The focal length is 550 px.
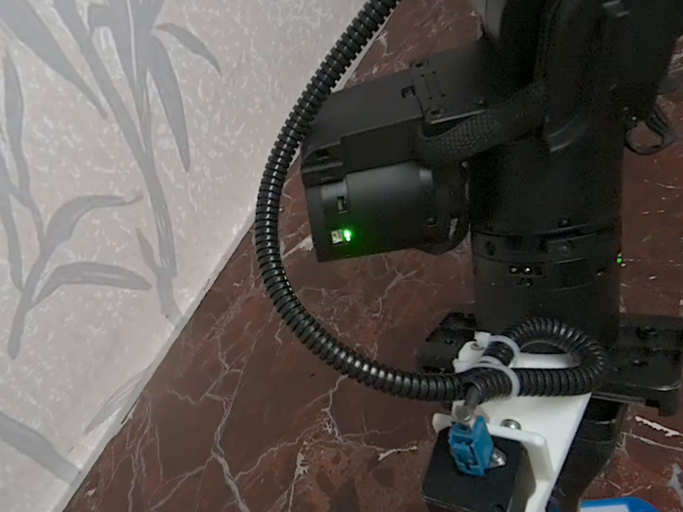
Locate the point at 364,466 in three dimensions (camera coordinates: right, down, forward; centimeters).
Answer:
(1.4, 14.1, 40.2)

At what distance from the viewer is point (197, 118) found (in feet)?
2.09

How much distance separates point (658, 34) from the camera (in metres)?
0.20

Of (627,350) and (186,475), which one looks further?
(186,475)

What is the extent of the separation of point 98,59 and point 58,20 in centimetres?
5.1

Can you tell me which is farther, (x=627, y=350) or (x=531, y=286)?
(x=627, y=350)

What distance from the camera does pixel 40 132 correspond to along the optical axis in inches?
19.23

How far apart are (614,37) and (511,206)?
62mm

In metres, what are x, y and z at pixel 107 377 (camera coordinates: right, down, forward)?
(-0.257, 0.126, 0.561)

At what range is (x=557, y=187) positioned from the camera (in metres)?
0.23

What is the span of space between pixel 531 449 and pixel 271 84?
0.59 meters

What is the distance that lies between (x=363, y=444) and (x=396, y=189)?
0.750 ft

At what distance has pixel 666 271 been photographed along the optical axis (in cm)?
41.8

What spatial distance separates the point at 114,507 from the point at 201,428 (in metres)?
0.11

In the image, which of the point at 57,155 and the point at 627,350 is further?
the point at 57,155

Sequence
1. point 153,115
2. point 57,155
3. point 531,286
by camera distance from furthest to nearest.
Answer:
point 153,115
point 57,155
point 531,286

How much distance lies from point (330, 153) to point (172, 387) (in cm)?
37.6

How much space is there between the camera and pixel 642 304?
16.08 inches

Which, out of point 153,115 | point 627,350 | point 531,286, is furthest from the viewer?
point 153,115

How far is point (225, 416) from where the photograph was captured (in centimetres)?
48.3

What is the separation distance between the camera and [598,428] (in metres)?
0.27

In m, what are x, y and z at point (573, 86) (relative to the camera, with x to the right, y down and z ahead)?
(0.069, -0.049, 0.208)

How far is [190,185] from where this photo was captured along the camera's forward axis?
0.63 metres
